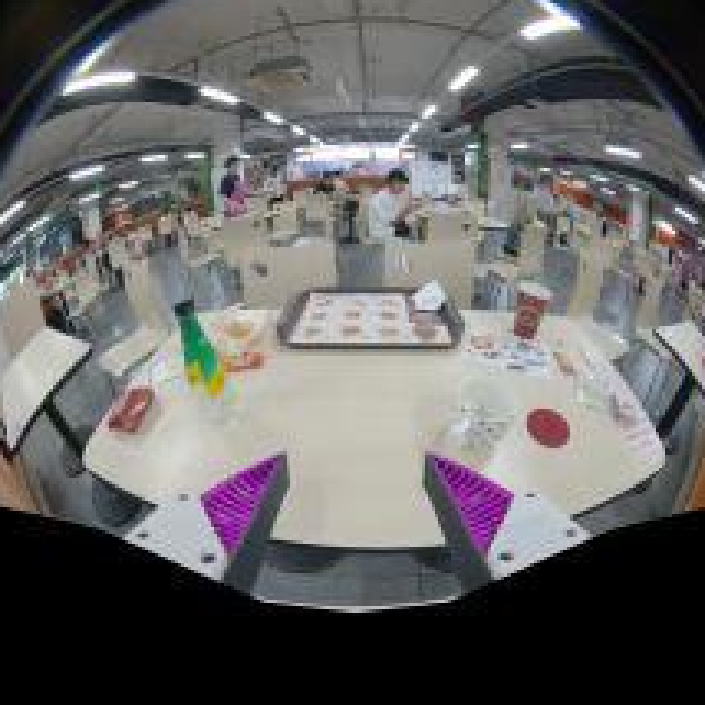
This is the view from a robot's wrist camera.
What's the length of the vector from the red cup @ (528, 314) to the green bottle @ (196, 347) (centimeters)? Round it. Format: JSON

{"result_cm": 66}

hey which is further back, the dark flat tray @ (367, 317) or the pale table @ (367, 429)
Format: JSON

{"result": "dark flat tray"}

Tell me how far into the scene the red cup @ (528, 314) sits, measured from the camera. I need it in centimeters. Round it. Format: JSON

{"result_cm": 57}

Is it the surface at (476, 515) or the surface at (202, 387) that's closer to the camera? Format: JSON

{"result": "surface at (476, 515)"}

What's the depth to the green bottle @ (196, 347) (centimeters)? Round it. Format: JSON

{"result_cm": 35}

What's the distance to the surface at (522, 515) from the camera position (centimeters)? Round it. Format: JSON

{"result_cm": 7}

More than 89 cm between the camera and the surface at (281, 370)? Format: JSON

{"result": false}

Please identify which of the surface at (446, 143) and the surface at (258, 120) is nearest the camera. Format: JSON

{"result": "surface at (258, 120)"}

